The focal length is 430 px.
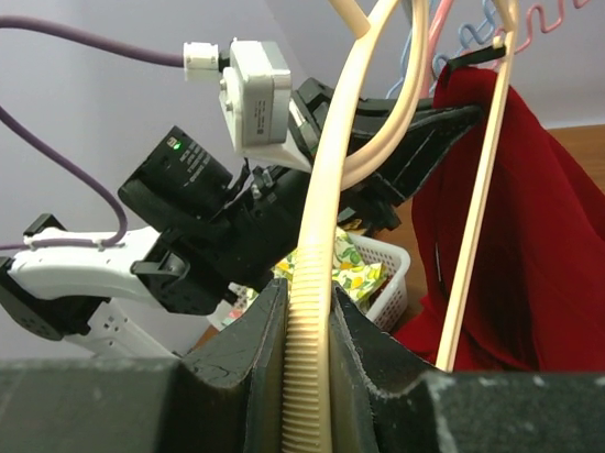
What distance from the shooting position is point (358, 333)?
9.4cm

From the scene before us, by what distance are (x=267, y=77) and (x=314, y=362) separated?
14.5 cm

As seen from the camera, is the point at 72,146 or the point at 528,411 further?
the point at 72,146

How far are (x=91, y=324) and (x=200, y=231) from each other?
0.31 m

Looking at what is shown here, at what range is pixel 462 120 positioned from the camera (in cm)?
29.2

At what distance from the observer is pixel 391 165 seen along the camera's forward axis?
11.46 inches

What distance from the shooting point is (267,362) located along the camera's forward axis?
79mm

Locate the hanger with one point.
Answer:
[329, 199]

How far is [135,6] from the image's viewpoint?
2.805ft

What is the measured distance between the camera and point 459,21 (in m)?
0.81

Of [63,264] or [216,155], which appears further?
[216,155]

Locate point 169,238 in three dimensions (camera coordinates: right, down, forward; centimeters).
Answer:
(-9.5, 0.8, 31.3)

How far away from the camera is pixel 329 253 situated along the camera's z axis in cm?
12.1

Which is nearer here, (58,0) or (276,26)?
(58,0)

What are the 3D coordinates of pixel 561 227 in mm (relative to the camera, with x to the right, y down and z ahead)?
(201, 0, 329)

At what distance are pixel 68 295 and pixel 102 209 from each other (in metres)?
0.43

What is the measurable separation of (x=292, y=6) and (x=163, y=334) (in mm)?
809

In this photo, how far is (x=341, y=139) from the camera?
0.463ft
